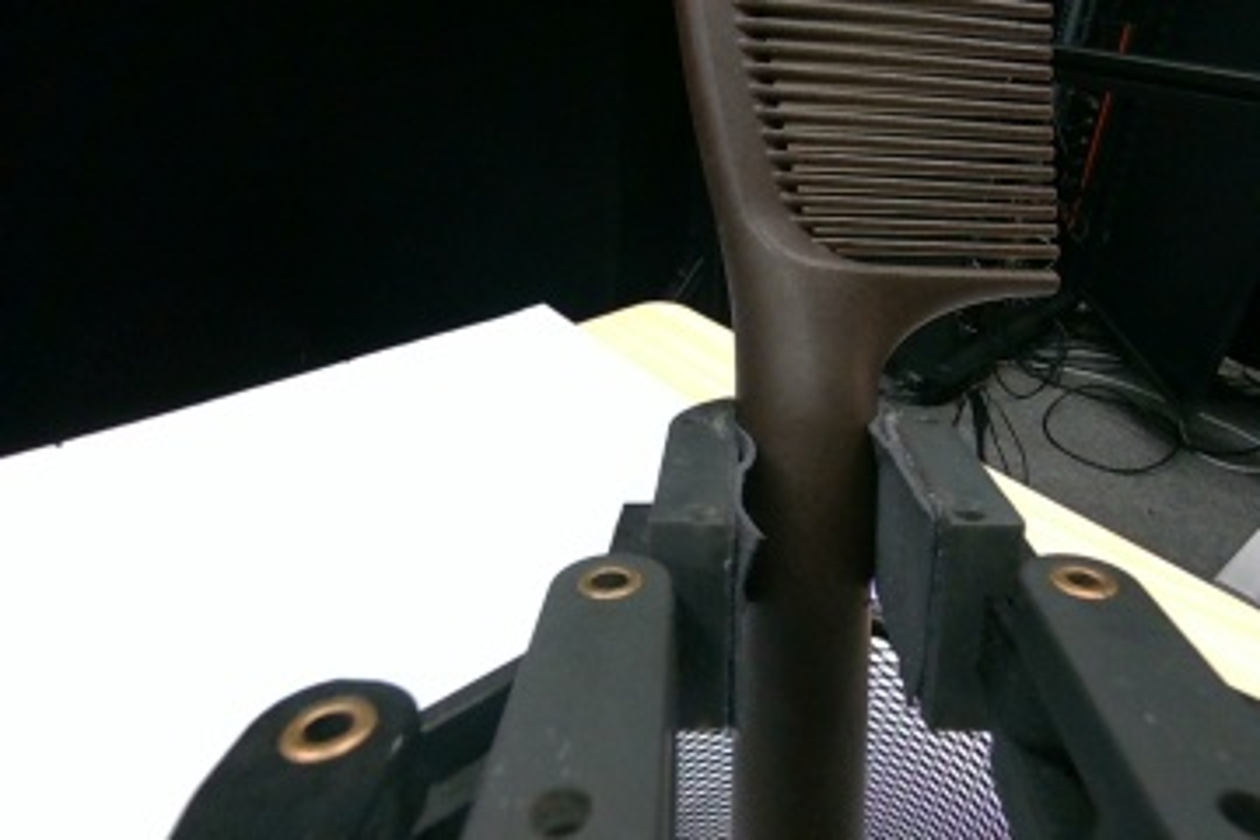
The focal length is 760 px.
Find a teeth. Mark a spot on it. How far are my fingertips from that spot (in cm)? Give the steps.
Where the fingertips would meet: pixel (800, 477), depth ≈ 11.2 cm
Teeth: pixel (897, 85), depth ≈ 9.3 cm
Forward = object depth - fingertip depth = 9.3 - 11.2 = -1.9 cm
Right of the fingertips ≈ 1.1 cm
Down from the fingertips ≈ -5.0 cm
Straight-line distance = sqrt(forward^2 + right^2 + down^2) = sqrt((-1.9)^2 + 1.1^2 + (-5.0)^2) = 5.5 cm
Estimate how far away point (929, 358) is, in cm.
154.8
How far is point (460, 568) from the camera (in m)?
0.287
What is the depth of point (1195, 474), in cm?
145.0
